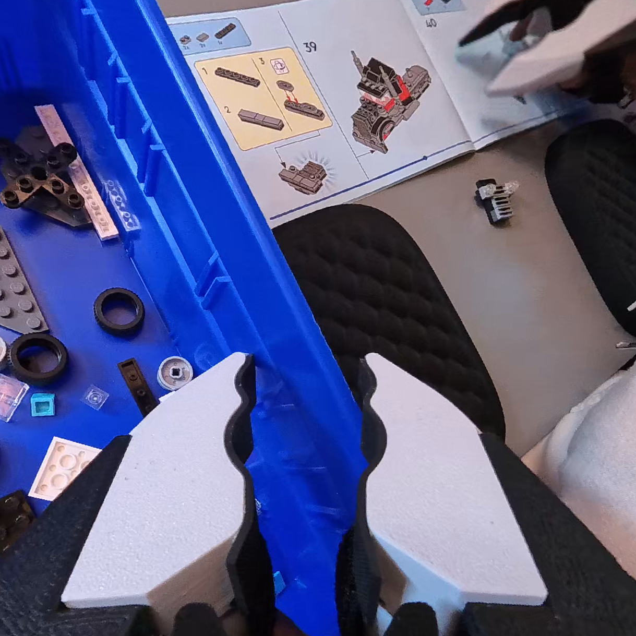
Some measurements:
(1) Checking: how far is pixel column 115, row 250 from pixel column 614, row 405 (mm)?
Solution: Somewhere around 272mm.
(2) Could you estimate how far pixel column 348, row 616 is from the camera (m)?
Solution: It's roughly 0.131m from the lens.
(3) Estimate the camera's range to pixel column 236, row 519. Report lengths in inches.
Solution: I'd say 2.7in.
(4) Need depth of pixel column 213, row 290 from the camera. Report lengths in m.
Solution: The camera is 0.145m from pixel column 213, row 290.
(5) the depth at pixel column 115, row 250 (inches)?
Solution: It's about 7.9in away.
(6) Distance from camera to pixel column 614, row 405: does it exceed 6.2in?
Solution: Yes
